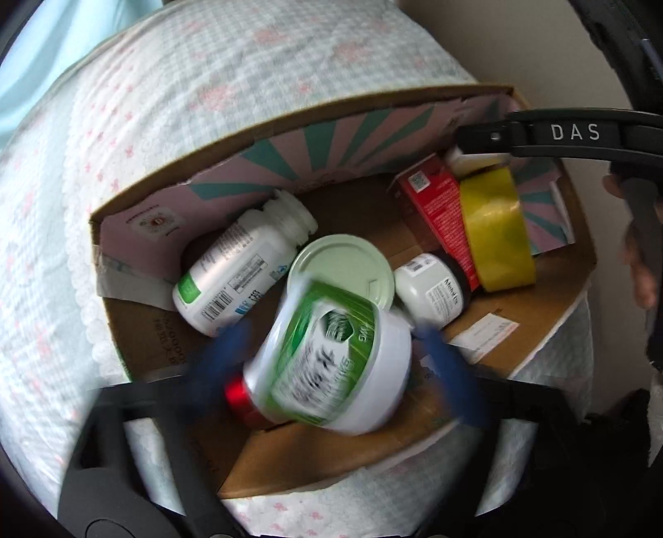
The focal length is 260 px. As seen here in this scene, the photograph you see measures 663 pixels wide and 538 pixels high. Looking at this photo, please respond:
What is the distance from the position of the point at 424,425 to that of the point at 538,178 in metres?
0.205

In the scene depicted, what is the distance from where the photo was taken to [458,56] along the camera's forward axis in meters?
0.399

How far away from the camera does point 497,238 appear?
0.457 feet

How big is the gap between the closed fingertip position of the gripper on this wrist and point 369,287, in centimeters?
4.1

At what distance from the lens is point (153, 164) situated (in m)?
0.195

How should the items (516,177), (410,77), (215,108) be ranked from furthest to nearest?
(410,77)
(215,108)
(516,177)

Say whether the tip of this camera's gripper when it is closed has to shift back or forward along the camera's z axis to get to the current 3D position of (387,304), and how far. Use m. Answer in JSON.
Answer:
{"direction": "forward", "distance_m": 0.029}

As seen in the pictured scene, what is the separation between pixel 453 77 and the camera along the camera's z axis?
249mm

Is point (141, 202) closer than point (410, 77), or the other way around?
point (141, 202)

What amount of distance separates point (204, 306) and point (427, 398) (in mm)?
139

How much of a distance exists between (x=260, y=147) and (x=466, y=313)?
0.600ft

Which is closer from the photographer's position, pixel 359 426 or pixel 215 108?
pixel 359 426

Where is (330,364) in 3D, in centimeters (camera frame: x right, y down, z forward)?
(0.0, 4.2, 9.0)

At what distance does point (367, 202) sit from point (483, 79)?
485mm

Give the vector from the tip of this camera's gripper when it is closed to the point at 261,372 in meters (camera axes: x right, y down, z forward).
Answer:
(-0.030, 0.016, -0.033)

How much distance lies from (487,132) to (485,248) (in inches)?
2.93

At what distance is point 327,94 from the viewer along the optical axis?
0.224 m

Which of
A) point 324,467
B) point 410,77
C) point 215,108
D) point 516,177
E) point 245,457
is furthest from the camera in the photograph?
point 410,77

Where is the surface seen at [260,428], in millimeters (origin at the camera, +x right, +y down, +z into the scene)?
(-48, 119, 138)

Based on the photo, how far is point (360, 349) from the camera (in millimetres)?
90

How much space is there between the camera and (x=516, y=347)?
11.3 cm

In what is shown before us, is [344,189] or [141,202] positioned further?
[344,189]

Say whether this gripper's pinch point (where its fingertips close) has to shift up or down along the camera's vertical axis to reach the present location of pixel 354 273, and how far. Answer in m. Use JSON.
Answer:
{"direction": "up", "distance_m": 0.022}

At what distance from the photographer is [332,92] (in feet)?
0.739

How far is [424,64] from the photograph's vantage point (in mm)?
247

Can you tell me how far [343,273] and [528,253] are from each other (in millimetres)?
125

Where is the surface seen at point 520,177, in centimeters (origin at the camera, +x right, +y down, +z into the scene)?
(16.9, -6.8, 17.6)
